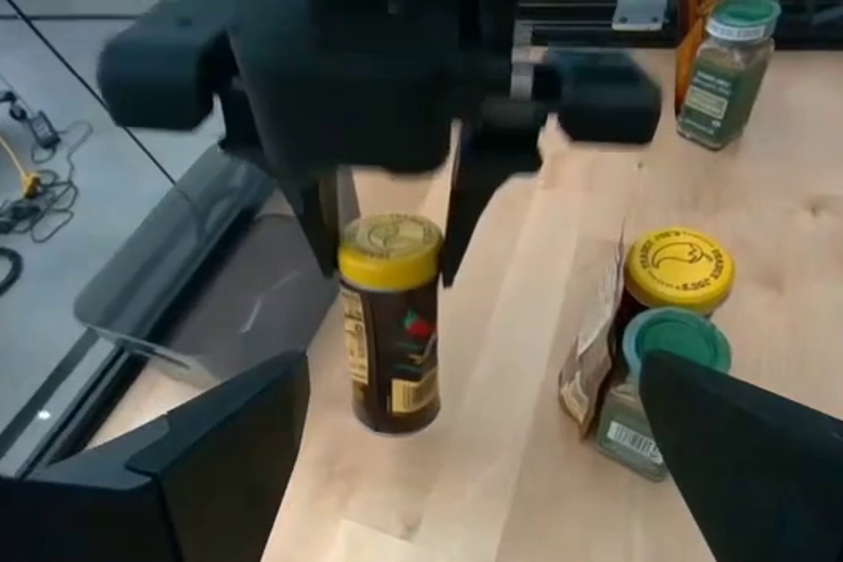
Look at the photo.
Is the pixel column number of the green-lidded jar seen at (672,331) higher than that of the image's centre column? yes
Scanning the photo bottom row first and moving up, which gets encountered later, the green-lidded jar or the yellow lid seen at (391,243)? the yellow lid
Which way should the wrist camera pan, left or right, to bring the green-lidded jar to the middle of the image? right
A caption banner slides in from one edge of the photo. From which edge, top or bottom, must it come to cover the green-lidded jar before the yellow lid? bottom
